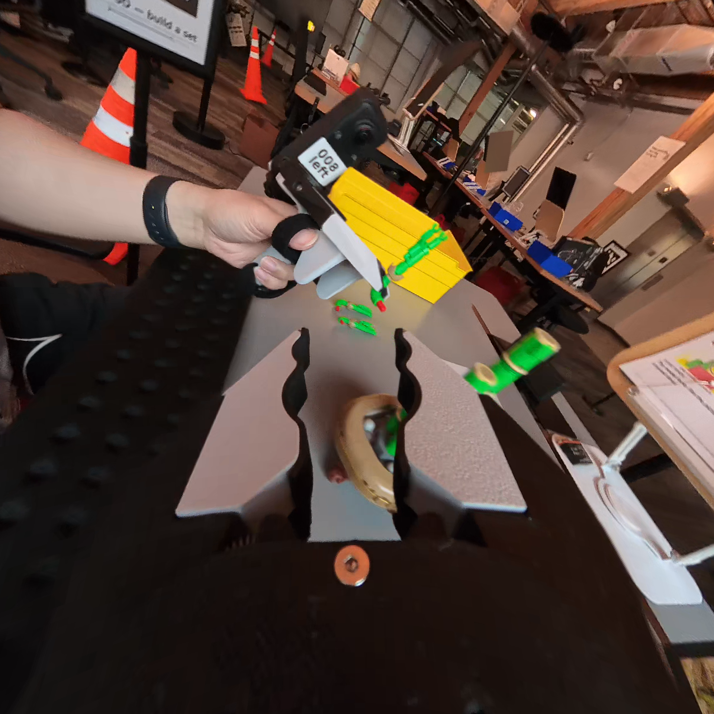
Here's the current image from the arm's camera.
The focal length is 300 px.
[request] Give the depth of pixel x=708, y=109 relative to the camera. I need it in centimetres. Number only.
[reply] 244.1
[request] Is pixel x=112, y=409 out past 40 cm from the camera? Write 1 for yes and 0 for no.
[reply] 0
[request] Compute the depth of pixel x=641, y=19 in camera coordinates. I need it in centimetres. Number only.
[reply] 375.3
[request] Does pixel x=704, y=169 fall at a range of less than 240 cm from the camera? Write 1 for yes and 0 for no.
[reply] 0
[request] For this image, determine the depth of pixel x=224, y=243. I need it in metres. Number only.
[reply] 0.276
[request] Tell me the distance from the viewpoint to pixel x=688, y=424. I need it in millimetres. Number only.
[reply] 365
